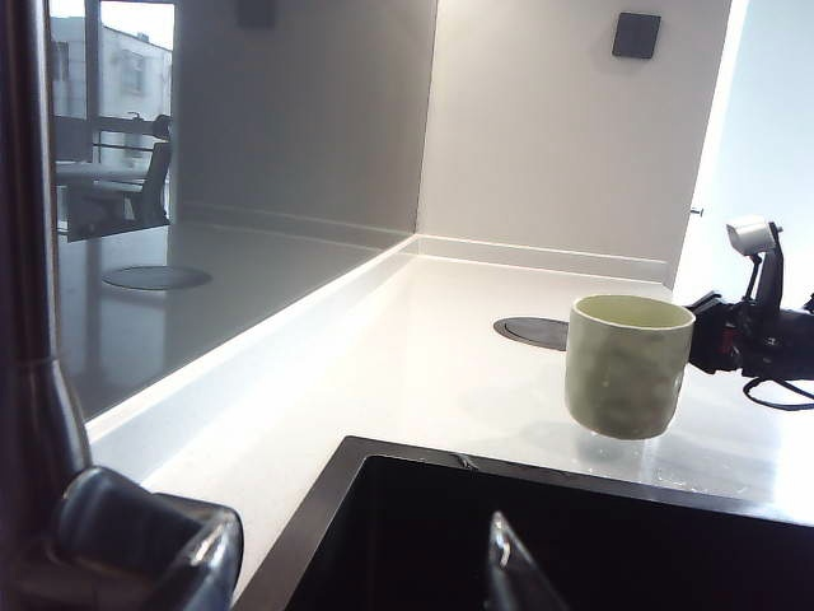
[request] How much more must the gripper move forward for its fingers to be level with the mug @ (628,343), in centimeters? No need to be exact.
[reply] 29
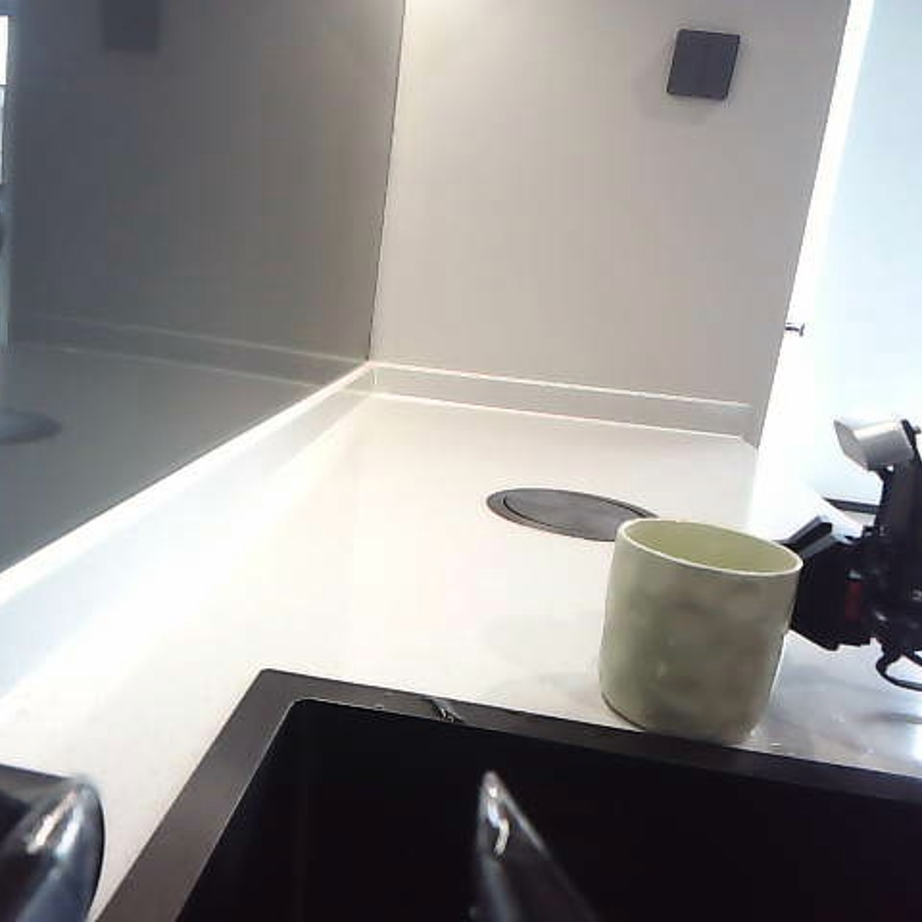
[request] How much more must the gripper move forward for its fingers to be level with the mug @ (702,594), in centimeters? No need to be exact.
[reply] 27
